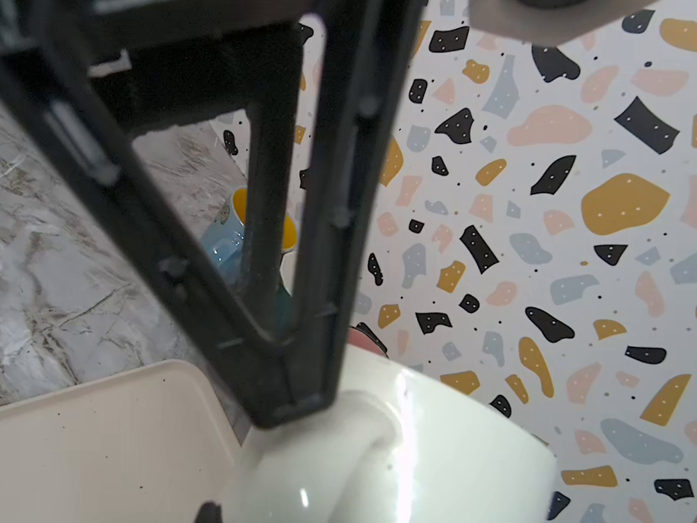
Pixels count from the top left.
Prompt: What's the camera depth reading for the spot at pixel (x=303, y=236)? Measure in centimeters.
Response: 6.9 cm

Prompt: How far back from the lens is the spot at pixel (x=311, y=501)? Measure in centimeters.
Response: 7.3 cm

Prompt: How far is the spot at pixel (x=557, y=432) from me, looking through this camera? Measure in centimeters.
Response: 55.4 cm

Prompt: Compute the depth of the spot at pixel (x=606, y=220) in camera coordinates. Measure in centimeters.
Response: 51.7 cm

Prompt: Would you say the spot at pixel (x=99, y=481) lies more than 13 cm from where the camera is? Return a boolean.
Response: True

Prompt: I'm trying to figure out if the spot at pixel (x=288, y=493) or the spot at pixel (x=54, y=423) is closer to the camera. Which?
Response: The spot at pixel (x=288, y=493)

Prompt: Between the spot at pixel (x=303, y=236) and the spot at pixel (x=311, y=501), what's the distance? Measure in centimeters.
Response: 4.3 cm

